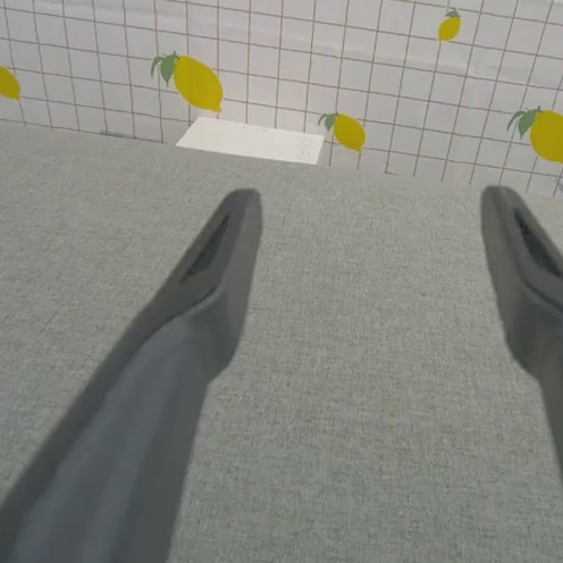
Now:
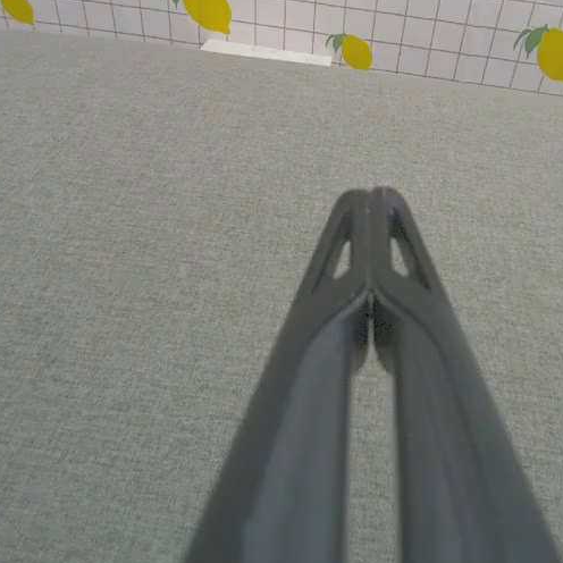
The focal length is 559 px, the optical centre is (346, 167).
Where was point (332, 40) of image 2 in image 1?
[324, 119]
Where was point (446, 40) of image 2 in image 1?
[439, 120]
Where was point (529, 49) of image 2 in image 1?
[522, 130]
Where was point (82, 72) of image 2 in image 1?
[65, 179]
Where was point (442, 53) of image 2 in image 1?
[435, 134]
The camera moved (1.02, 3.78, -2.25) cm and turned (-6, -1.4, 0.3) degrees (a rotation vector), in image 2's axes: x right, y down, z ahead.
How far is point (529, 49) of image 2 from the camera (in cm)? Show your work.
Match in image 1: (522, 130)
Lens distortion: small
Without the rotation = (522, 130) rotated by (6, 1.4, -0.3) degrees = (539, 69)
Parallax in y = 69 - 49 = 20 px
Pixels from centre = 69 - 167 = -98 px
Depth = (focal length * move down - pixels from centre * move ahead) / parallax = (559 * 3.78 - (-98) * (-2.25)) / 20 = (2113.02 - 220.5) / 20 = 1892.52 / 20 = 94.6 cm
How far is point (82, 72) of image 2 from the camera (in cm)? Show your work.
Match in image 1: (65, 179)
Lens distortion: small
Without the rotation = (65, 179) rotated by (6, 1.4, -0.3) degrees = (81, 122)
Parallax in y = 122 - 72 = 50 px
Pixels from centre = 122 - 167 = -45 px
Depth = (focal length * move down - pixels from centre * move ahead) / parallax = (559 * 3.78 - (-45) * (-2.25)) / 50 = (2113.02 - 101.25) / 50 = 2011.77 / 50 = 40.2 cm
